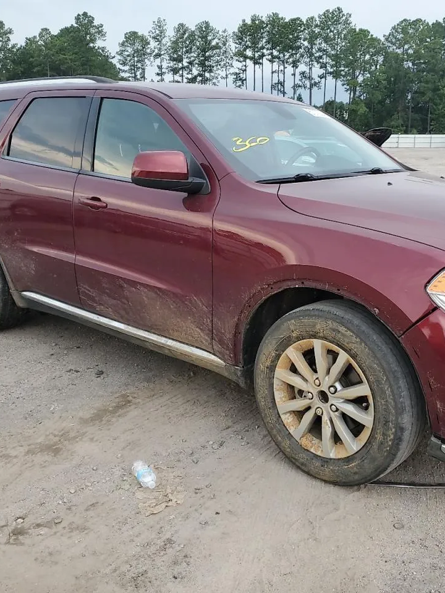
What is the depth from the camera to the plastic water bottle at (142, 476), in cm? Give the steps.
Edge pixels: (136, 461), (152, 488)
Real span parallel to the image plane ≈ 15.1 cm
Span in the image = √((152 − 136)² + (488 − 461)²) = 31 px
Focal length ≈ 610 px
Distance from the camera = focal length × real span ÷ span in the image = 610 × 15.1 ÷ 31 = 297.1 cm
